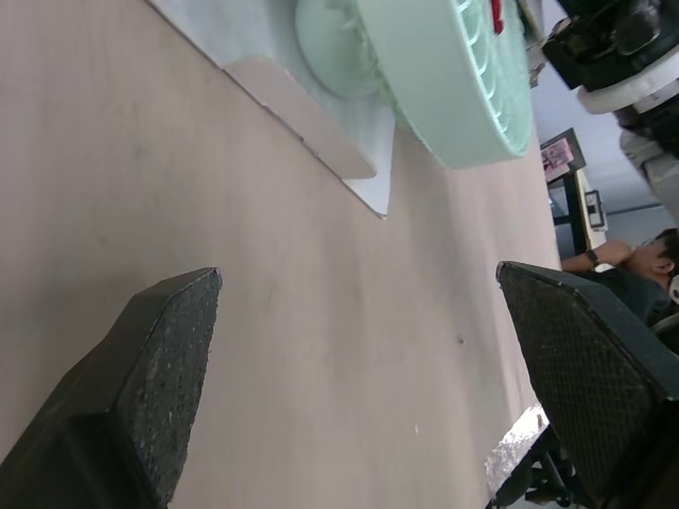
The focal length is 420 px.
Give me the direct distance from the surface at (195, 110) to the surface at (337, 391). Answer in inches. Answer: 4.1 inches
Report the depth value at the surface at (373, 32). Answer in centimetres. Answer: 11.4 centimetres
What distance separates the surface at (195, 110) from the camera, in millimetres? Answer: 120 millimetres
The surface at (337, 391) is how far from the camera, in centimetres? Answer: 14.8 centimetres
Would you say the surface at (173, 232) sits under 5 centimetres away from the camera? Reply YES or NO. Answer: NO
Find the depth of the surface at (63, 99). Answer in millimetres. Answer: 91 millimetres
